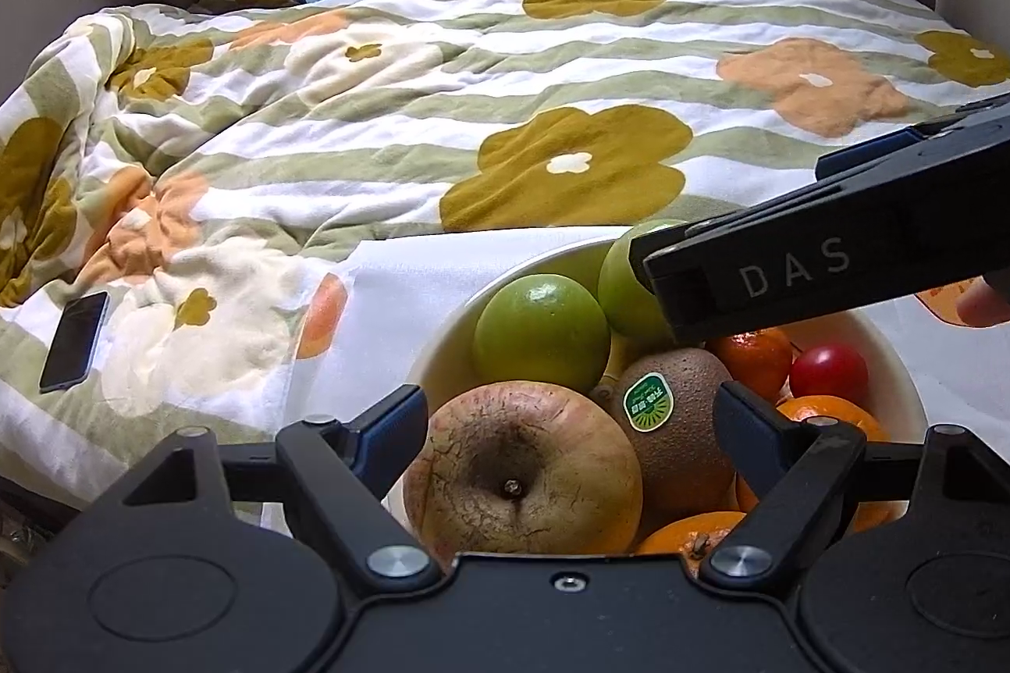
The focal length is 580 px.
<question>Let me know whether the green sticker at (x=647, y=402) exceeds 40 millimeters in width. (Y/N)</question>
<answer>N.</answer>
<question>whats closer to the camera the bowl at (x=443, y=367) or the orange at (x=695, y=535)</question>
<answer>orange</answer>
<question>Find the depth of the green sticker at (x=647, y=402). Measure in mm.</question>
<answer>190</answer>
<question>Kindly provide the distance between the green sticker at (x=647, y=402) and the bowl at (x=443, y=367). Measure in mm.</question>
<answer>80</answer>
